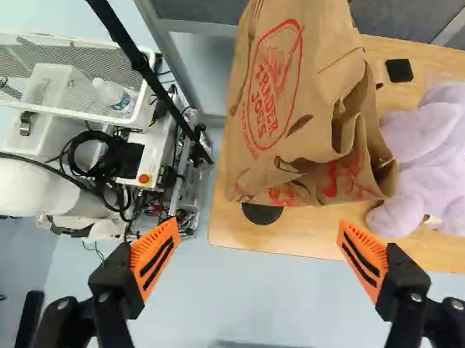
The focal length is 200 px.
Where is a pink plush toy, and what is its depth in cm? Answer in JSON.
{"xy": [457, 123], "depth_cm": 31.9}
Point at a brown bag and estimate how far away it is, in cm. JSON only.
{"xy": [304, 143], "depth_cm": 14.9}
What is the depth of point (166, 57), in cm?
73.6
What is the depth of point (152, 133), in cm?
68.7
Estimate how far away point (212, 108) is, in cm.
106.6
